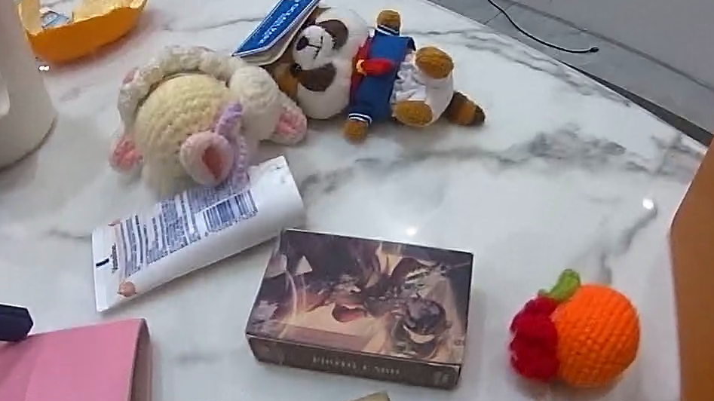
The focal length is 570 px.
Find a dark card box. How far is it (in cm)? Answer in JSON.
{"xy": [363, 308], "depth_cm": 22.5}
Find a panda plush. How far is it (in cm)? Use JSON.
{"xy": [363, 71], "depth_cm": 29.6}
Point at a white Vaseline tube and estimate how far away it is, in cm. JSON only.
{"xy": [197, 229], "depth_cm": 25.3}
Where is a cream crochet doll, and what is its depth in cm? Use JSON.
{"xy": [189, 123], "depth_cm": 24.1}
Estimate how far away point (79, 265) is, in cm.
26.9
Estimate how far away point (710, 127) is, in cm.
98.5
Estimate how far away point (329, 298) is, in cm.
22.8
